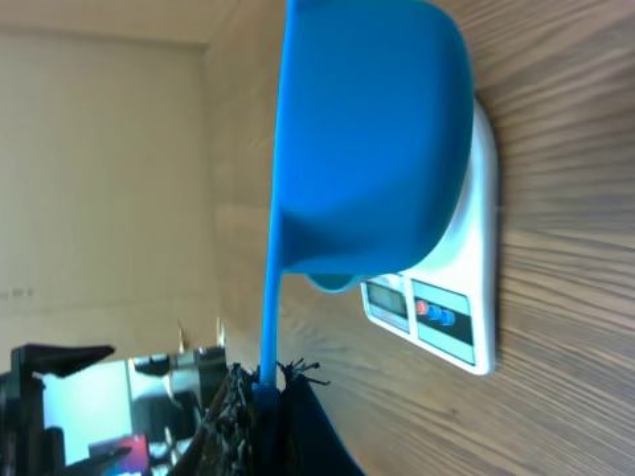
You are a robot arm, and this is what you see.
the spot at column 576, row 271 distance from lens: 26.6 centimetres
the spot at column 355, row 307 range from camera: 49.7 centimetres
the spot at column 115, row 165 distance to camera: 97.9 centimetres
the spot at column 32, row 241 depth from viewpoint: 90.3 centimetres
